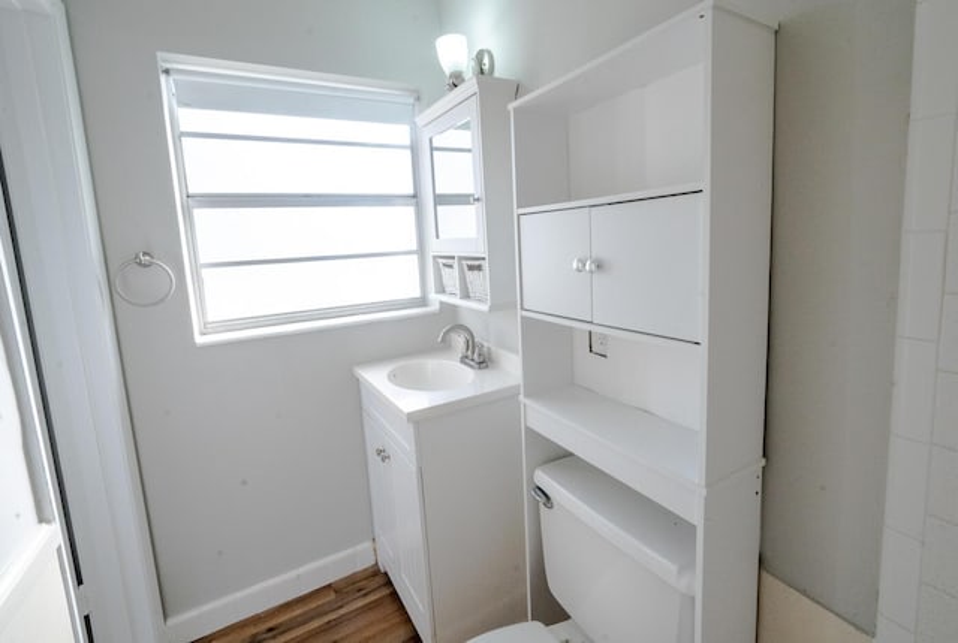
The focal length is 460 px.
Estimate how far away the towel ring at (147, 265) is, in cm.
161.4
